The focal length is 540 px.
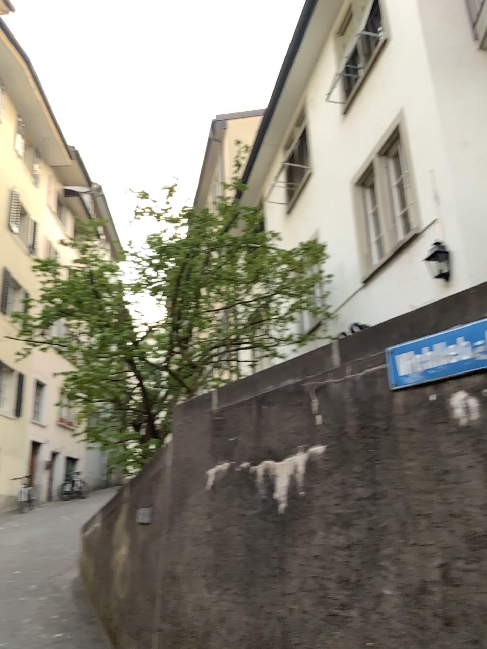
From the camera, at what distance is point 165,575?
3906mm

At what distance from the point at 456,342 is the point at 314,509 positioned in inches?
45.0

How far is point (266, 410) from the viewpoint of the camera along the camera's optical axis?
3354 mm

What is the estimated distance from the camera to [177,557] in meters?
3.81

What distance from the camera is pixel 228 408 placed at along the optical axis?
3.70 meters

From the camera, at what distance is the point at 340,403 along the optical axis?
285 centimetres

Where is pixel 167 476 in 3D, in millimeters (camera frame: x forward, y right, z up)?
(4227, -598, -1194)

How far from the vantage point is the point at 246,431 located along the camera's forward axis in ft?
11.4

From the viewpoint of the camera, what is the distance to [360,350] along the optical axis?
2.77m

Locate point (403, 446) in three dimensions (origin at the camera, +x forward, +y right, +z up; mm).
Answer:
(2455, 715, -557)

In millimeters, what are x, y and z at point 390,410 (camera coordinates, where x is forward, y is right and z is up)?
(2562, 687, -414)

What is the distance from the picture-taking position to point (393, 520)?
240 cm

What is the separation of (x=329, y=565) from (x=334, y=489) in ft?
1.16

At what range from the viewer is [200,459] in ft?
12.7

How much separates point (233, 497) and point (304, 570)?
30.4 inches

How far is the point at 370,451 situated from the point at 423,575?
1.91 feet
